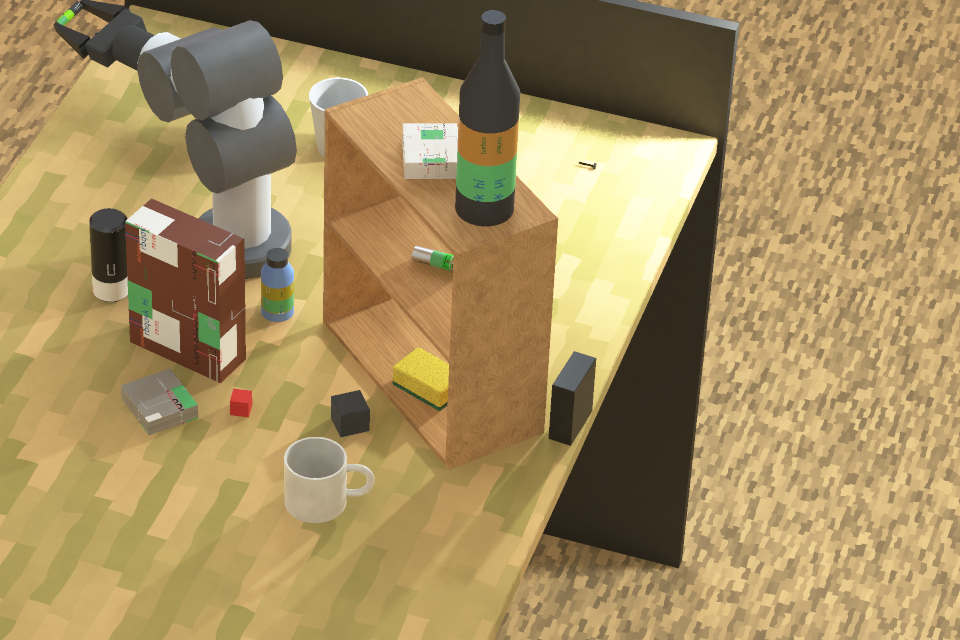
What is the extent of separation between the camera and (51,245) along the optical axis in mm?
4812

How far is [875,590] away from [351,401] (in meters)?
1.435

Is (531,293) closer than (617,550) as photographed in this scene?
Yes

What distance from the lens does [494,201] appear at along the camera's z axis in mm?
4262

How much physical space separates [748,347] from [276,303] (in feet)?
5.290

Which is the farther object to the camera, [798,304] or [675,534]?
[798,304]

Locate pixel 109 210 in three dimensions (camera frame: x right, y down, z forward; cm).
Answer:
(-51.6, -15.3, 466.5)

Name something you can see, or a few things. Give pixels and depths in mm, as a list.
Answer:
- bottle (488, 132): 4188 mm

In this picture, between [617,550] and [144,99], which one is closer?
[144,99]

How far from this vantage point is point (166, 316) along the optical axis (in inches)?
180.40

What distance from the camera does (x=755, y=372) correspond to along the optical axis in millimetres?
6042

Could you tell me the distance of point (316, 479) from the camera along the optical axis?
14.269 ft

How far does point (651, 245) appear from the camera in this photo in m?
4.862

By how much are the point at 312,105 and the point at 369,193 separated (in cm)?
38.4

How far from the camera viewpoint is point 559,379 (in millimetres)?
4483

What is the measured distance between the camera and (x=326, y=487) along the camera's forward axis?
171.73 inches

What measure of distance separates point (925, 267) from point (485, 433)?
2.000 meters

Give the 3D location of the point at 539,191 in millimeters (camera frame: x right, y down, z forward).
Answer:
(88, -190, 4948)
